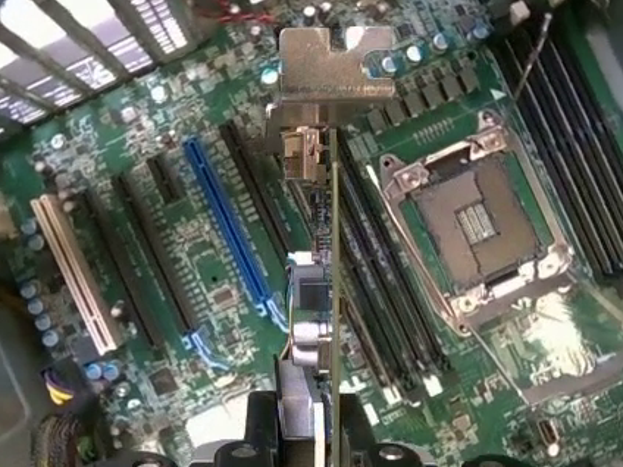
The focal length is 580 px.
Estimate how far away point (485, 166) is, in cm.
29.3
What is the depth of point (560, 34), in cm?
29.1
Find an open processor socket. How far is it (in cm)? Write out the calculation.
Position in the image: (475, 218)
Edges: (442, 150), (514, 301)
Apparent size = √((514 - 442)² + (301 - 150)²) = 167 px
Physical size ≈ 8.4 cm
Depth = focal length · physical size / apparent size = 580 · 8.4 / 167 = 29.2 cm
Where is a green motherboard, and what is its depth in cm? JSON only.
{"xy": [160, 256], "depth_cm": 29.4}
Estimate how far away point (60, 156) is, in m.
0.304
